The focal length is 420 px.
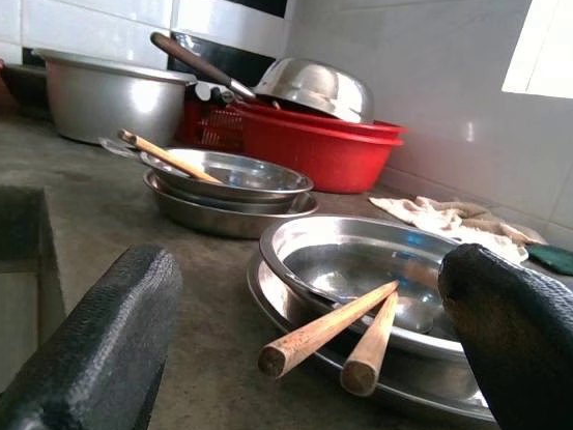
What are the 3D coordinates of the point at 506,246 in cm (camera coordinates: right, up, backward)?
(26.2, -3.7, -50.6)

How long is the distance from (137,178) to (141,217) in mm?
133

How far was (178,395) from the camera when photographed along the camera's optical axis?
0.564ft

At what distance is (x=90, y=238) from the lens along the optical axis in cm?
30.5

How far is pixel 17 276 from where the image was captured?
1.352 ft

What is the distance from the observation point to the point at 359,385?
9.1 centimetres

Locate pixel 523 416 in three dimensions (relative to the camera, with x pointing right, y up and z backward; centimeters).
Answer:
(4.1, -3.4, -7.3)

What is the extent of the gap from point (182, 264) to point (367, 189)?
0.43 metres

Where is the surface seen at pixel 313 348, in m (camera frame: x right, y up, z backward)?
(0.007, -0.032, -0.102)

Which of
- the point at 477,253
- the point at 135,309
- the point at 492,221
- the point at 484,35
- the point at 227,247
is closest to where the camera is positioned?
the point at 135,309

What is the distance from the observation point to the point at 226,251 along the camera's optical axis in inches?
13.00

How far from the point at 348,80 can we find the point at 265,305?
1.628ft

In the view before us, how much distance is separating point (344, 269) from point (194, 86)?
52.0 cm

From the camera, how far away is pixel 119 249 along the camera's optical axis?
0.30 meters

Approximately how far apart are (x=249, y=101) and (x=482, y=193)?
376 mm

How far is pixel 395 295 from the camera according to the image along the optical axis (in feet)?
0.67

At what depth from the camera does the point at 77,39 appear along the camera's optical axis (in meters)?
0.85

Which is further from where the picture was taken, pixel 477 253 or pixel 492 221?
pixel 492 221

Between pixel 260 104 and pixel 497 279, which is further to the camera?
pixel 260 104

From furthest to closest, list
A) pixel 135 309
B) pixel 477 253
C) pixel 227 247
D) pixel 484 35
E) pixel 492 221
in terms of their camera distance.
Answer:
1. pixel 484 35
2. pixel 492 221
3. pixel 227 247
4. pixel 477 253
5. pixel 135 309

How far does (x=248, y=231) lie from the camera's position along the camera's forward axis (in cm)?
35.3

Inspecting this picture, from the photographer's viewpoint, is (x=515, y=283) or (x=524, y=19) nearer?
(x=515, y=283)

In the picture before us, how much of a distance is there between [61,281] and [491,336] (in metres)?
0.23
